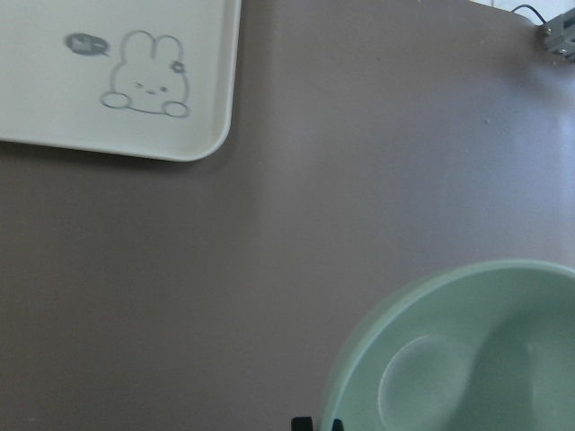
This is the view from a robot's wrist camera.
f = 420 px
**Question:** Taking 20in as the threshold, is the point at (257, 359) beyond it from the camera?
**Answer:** no

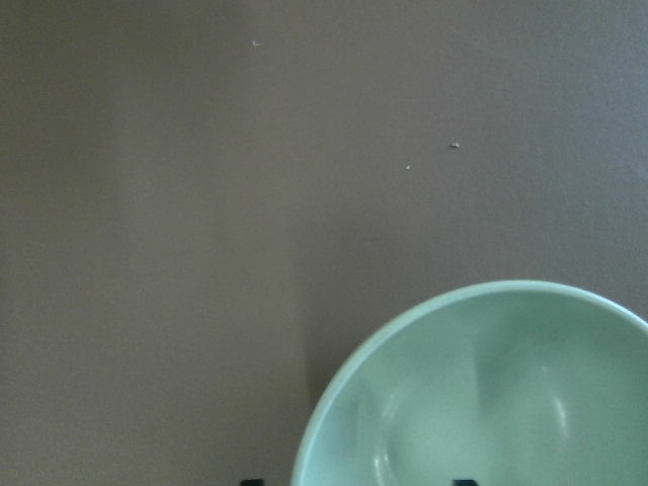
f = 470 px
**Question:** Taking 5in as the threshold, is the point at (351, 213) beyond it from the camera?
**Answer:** yes

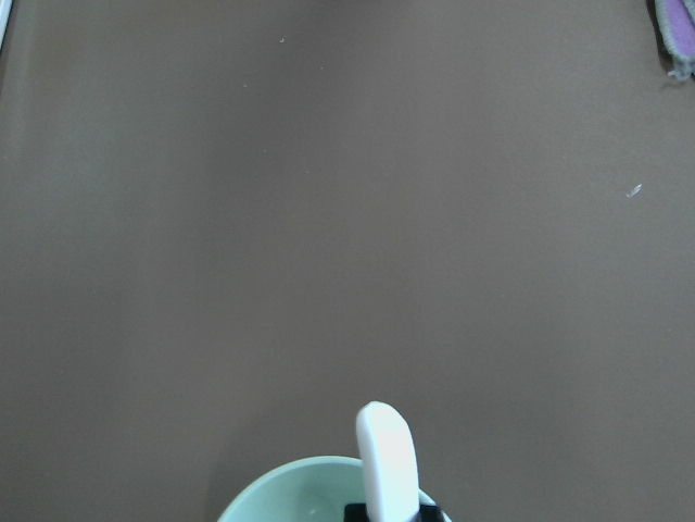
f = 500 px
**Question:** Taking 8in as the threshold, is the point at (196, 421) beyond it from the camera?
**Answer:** yes

